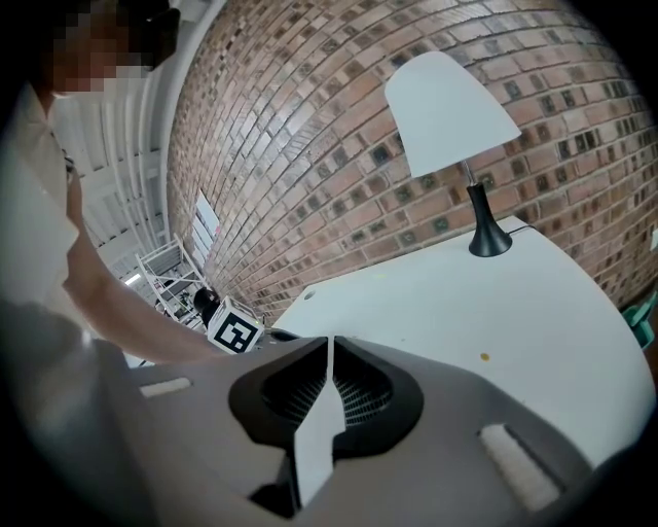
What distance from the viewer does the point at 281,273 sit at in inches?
32.02

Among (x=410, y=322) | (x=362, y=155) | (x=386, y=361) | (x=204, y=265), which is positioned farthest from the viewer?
(x=204, y=265)

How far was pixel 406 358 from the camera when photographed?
7.2 cm

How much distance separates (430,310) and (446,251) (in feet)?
0.62

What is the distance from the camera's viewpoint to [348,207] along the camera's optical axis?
46.6cm

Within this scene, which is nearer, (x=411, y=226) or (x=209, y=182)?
(x=411, y=226)

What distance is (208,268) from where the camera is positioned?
4.835 feet

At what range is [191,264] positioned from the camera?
1658mm

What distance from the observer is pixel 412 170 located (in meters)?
0.23

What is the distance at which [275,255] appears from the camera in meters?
0.76

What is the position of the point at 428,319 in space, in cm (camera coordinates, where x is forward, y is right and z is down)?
(21.8, 15.8, 9.4)

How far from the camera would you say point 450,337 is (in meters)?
0.17

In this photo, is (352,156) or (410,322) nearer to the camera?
(410,322)

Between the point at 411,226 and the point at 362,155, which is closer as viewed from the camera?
the point at 362,155

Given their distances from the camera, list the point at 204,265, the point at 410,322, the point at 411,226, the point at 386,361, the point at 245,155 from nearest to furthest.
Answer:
the point at 386,361
the point at 410,322
the point at 411,226
the point at 245,155
the point at 204,265

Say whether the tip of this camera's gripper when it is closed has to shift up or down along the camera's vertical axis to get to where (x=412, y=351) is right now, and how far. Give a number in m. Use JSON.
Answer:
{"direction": "down", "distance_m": 0.075}

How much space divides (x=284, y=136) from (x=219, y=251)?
105.2 centimetres

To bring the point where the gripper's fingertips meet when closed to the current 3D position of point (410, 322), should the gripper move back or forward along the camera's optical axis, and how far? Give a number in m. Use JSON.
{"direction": "forward", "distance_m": 0.129}

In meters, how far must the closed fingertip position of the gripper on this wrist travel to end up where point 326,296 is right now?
0.42

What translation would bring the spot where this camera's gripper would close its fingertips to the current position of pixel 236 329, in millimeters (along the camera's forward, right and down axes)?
(91, -132, 48)

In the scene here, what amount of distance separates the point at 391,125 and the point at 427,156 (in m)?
0.21

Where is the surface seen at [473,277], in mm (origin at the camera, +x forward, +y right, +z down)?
(219, 257, 28)

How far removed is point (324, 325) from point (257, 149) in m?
0.67

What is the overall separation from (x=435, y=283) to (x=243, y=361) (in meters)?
0.33

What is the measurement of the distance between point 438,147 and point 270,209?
61.4cm

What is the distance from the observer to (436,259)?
1.092 ft

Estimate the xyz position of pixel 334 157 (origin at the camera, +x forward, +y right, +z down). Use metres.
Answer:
(0.403, 0.011, -0.304)
